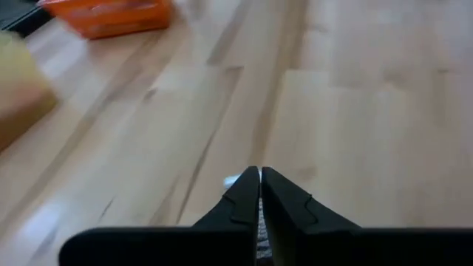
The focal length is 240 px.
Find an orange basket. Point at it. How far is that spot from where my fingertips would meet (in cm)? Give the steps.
Where the fingertips would meet: at (260, 177), depth ≈ 11.0 cm
Orange basket: at (100, 18), depth ≈ 30.5 cm
Ahead = object depth - fingertip depth = 30.5 - 11.0 = 19.5 cm
Right of the fingertips ≈ -18.7 cm
Down from the fingertips ≈ -16.9 cm
Total distance = sqrt(ahead^2 + right^2 + down^2) = sqrt(19.5^2 + (-18.7)^2 + (-16.9)^2) = 31.9 cm
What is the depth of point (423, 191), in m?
0.147
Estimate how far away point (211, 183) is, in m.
0.170
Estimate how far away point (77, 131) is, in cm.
22.2
